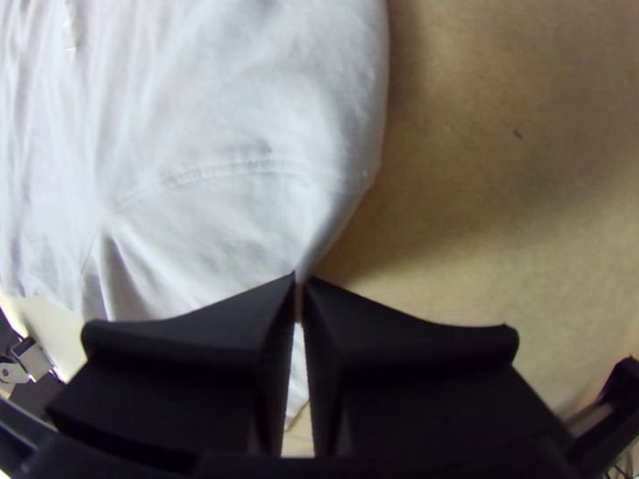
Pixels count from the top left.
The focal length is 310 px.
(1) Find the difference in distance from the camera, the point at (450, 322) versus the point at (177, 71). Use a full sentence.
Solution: Compared with the point at (177, 71), the point at (450, 322) is farther from the lens by 0.023 metres.
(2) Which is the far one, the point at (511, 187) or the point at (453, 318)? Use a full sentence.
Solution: Of the pair the point at (511, 187) and the point at (453, 318), the one farther out is the point at (453, 318).
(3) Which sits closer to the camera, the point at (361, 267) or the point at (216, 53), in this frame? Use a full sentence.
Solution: In the depth comparison of the point at (361, 267) and the point at (216, 53), the closer one is the point at (216, 53).
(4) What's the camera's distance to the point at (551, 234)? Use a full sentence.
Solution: Along the camera's viewing axis, the point at (551, 234) is 0.086 metres out.
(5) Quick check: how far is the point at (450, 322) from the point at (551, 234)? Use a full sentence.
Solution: A string stretched from the point at (450, 322) to the point at (551, 234) would measure 0.052 metres.
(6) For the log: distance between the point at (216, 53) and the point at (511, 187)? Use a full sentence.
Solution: Between the point at (216, 53) and the point at (511, 187), the distance is 0.106 metres.
